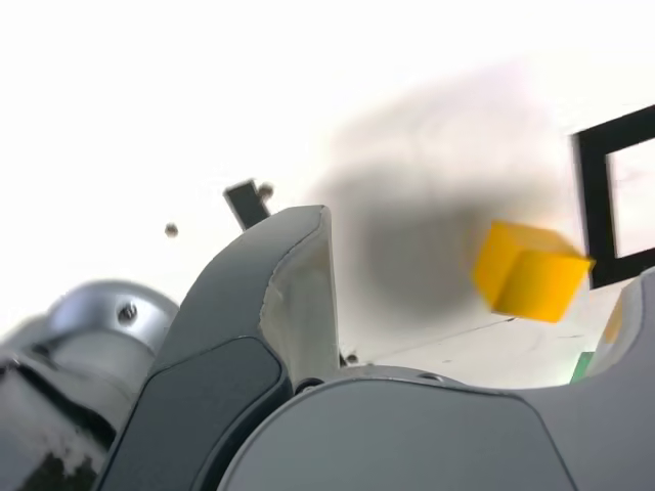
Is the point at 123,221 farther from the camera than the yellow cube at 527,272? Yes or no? yes
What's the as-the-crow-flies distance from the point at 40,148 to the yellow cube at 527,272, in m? 0.273 m or so.
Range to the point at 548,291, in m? Somewhere near 0.210 m.
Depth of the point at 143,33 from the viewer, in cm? 19.5 cm from the camera.
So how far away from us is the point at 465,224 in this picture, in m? The depth is 0.238 m.
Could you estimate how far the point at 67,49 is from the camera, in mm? Maybe 199 mm.
